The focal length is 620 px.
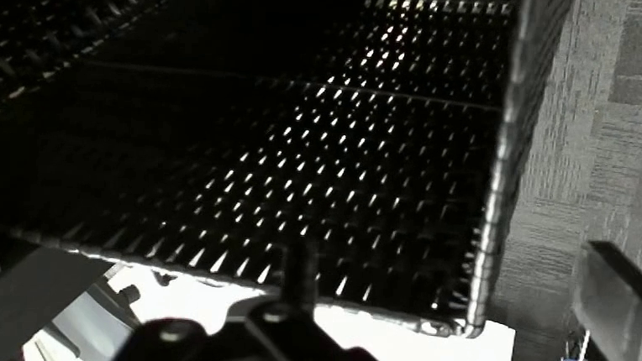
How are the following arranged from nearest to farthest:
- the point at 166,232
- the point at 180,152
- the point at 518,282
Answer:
1. the point at 166,232
2. the point at 180,152
3. the point at 518,282

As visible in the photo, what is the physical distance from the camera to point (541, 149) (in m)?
1.547

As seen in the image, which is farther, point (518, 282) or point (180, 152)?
point (518, 282)

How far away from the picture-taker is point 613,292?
0.464ft

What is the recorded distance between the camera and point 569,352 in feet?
6.042

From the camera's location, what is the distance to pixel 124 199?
26.5 centimetres

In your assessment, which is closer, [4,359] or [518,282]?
[4,359]

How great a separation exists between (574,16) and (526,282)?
807 millimetres

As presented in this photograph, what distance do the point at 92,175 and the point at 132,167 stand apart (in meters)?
0.018

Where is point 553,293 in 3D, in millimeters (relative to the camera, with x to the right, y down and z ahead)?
(682, 332, 1778)

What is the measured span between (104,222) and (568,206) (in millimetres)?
1539

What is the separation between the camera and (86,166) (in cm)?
28.6

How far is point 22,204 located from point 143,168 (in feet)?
0.171

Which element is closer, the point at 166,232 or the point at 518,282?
the point at 166,232

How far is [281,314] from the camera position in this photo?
11.9cm

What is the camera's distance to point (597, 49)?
1354mm

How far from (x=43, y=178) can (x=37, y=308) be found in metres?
0.058

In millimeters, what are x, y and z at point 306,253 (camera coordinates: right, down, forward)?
(-4, 18, 152)

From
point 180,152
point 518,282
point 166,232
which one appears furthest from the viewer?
point 518,282

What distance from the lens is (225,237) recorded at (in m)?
0.241

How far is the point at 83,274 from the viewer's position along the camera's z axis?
0.287 metres

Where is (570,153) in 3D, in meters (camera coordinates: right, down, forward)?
(0.618, -0.067, 1.515)
